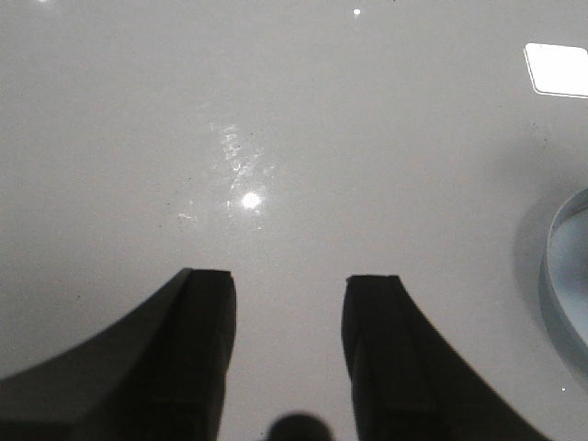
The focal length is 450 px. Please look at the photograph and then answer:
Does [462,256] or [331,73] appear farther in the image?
[331,73]

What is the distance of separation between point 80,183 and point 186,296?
0.311 m

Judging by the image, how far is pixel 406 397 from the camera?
7.3 cm

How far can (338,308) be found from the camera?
333mm

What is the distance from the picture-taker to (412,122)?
42.9 cm

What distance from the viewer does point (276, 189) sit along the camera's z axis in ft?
1.250

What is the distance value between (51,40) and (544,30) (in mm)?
525

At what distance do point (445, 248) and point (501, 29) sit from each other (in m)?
0.289

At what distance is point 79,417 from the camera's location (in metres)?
0.057

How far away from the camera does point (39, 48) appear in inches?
17.50

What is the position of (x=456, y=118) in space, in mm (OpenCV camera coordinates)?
(155, -78, 435)

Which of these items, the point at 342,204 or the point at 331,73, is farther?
the point at 331,73

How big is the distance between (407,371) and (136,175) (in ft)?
1.116

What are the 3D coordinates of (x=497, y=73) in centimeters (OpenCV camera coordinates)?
(21.0, -13.1, 47.0)

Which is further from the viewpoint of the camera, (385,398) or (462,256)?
(462,256)

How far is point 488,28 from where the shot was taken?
19.86 inches

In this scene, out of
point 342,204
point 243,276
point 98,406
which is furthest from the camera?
point 342,204

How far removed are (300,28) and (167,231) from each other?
26.8 cm

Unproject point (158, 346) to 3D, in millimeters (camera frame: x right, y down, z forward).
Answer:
(-25, 27, 83)

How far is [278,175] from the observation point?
15.30 inches

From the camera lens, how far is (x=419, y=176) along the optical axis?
0.398m

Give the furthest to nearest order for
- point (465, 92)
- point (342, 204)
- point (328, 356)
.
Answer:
point (465, 92) > point (342, 204) > point (328, 356)

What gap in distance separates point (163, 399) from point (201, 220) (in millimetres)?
291
